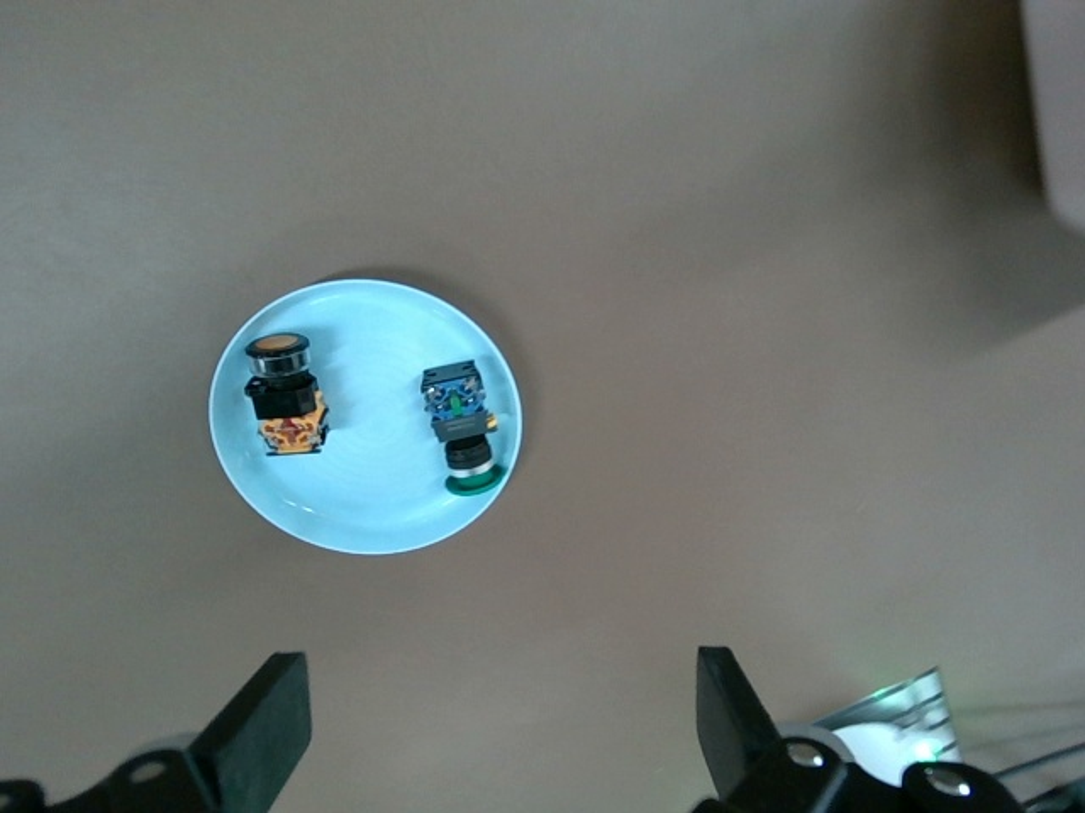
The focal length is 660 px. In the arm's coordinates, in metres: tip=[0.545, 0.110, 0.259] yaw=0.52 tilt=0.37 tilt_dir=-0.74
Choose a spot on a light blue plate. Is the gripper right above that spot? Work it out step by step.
Light blue plate: at (370, 495)
Spot straight below the gripper: (478, 343)
Offset right in the image ~ -0.079 m
Offset up in the image ~ -0.106 m
Image right, in the arm's axes = (cos(yaw), sin(yaw)) = (cos(0.52), sin(0.52)) = (0.868, 0.497)
Image up, in the arm's axes = (-sin(yaw), cos(yaw)) = (-0.497, 0.868)
Move = offset right * image right + offset up * image up = -0.079 * (0.868, 0.497) + (-0.106) * (-0.497, 0.868) = (-0.016, -0.131) m
Target = tip + move = (0.545, 0.110) + (-0.016, -0.131) = (0.529, -0.021) m
Length of the move = sqrt((-0.016)**2 + (-0.131)**2) = 0.132 m
Lined up (within 0.02 m)? 0.132 >= 0.02, so no
